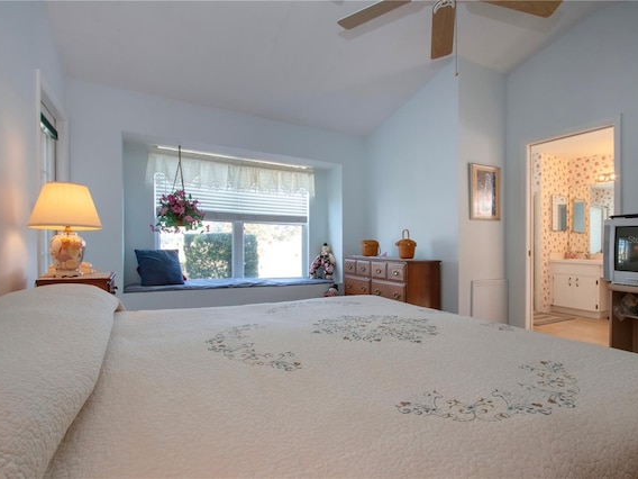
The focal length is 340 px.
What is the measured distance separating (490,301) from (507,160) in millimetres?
1543

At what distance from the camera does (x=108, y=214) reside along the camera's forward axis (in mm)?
3001

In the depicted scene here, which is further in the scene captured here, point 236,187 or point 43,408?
point 236,187

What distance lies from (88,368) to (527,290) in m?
3.93

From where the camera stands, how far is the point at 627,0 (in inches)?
113

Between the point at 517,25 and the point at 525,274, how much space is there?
7.70ft

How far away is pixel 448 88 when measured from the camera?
11.3 ft

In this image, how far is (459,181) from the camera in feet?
11.1

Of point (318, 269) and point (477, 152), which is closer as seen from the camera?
point (477, 152)

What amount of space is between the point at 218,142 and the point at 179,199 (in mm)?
735

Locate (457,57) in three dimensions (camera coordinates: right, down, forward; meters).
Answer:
(1.33, -1.75, 3.31)

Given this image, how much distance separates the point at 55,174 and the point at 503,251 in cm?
433

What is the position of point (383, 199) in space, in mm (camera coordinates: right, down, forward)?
(806, -503, 4300)

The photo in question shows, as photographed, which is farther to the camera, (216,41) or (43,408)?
(216,41)

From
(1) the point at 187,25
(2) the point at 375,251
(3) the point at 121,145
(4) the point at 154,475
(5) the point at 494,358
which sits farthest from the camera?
(2) the point at 375,251

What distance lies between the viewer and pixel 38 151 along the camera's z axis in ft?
6.61

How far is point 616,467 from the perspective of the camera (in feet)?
1.83

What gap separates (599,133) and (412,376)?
4649 millimetres

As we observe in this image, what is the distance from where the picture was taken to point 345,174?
14.6 feet

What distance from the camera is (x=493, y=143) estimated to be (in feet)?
12.0

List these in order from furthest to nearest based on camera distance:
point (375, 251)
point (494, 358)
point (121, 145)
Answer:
point (375, 251) → point (121, 145) → point (494, 358)

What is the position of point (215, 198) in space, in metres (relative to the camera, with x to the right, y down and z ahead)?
(-1.27, -0.50, 4.09)

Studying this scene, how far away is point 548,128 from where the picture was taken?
11.2 ft
